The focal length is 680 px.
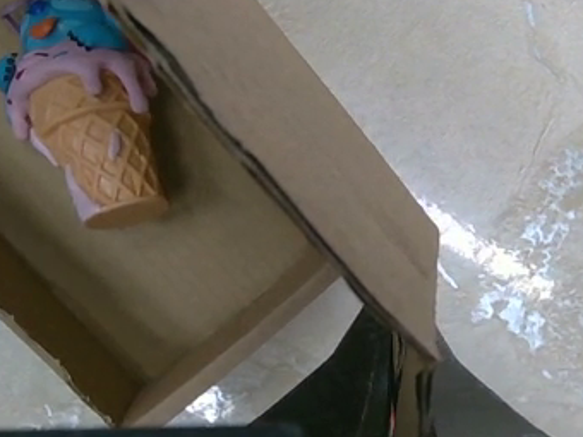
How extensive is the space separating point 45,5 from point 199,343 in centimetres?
11.0

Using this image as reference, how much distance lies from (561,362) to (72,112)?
0.596ft

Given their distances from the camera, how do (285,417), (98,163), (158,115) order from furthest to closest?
(158,115)
(98,163)
(285,417)

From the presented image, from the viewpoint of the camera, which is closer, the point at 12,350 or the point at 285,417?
the point at 285,417

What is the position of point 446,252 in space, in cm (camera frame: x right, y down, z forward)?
(5.5, 1.2, 23.5)

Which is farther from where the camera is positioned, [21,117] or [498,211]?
[498,211]

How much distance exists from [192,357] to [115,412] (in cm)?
2.7

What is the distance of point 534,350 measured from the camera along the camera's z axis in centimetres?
23.5

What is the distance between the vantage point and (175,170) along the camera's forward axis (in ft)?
0.735

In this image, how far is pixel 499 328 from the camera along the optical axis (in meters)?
0.235

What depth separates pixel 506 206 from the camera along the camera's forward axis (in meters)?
0.235

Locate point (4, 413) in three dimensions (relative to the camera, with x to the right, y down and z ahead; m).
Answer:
(-0.091, 0.063, 0.231)

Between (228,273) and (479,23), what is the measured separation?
0.124 metres

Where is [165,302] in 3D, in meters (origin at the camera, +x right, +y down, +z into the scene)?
(-0.040, 0.027, 0.226)

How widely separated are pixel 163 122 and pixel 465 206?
0.105 meters

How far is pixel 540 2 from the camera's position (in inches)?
9.26

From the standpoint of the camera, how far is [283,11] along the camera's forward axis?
23.3 centimetres

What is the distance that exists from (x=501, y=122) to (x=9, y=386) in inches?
7.36

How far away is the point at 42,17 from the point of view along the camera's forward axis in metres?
0.201

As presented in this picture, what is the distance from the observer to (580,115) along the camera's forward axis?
236 millimetres

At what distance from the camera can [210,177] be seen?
22.5 centimetres

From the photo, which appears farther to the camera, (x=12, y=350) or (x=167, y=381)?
(x=12, y=350)

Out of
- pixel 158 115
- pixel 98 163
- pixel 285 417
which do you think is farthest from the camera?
pixel 158 115
